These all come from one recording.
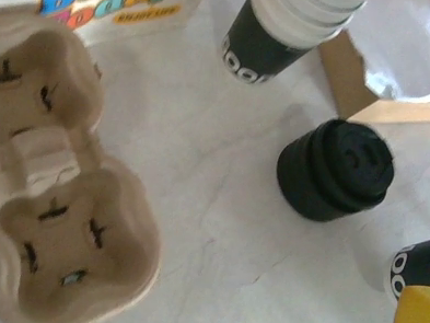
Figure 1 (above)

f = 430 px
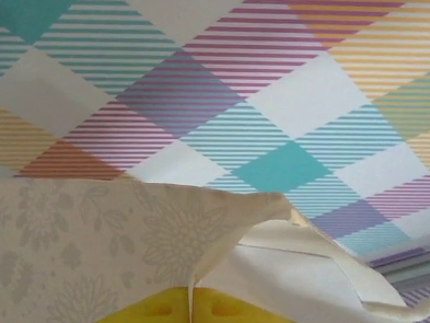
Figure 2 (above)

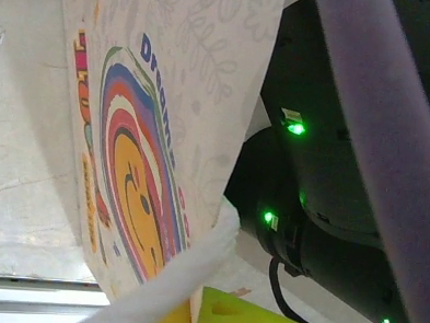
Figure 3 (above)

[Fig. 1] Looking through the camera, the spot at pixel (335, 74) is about 19.9 inches away.
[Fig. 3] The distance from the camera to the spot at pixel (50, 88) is 11.6 inches.
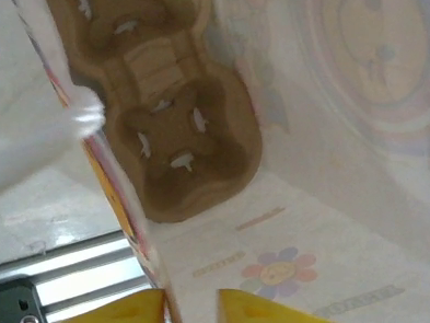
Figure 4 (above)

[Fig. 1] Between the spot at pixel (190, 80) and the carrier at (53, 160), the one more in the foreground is the carrier at (53, 160).
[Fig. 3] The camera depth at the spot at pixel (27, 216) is 12.0 inches.
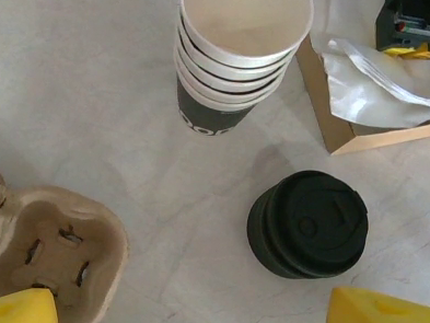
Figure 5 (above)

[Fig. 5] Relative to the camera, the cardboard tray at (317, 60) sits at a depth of 16.9 inches.
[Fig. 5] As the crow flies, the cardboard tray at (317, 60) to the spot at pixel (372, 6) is 4.3 inches.
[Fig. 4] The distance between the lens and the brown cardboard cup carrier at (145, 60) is 11.0 inches.
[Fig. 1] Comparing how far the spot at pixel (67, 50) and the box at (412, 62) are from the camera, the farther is the box at (412, 62).
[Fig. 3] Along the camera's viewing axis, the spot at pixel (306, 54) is 4.5 inches out.
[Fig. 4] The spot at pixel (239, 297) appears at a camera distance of 3.3 inches.
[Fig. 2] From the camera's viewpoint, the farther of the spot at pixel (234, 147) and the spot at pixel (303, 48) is the spot at pixel (234, 147).
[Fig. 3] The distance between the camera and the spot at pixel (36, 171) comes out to 11.9 inches.
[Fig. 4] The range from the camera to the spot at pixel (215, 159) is 12.4 inches.
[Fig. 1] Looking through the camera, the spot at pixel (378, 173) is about 15.7 inches away.
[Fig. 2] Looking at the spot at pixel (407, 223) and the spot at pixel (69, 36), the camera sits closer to the spot at pixel (69, 36).
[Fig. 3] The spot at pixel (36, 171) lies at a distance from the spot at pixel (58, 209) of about 1.3 inches.
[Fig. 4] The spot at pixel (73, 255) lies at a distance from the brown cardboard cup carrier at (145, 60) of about 6.7 inches.
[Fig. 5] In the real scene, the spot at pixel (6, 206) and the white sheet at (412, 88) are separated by 15.8 inches, point to point.
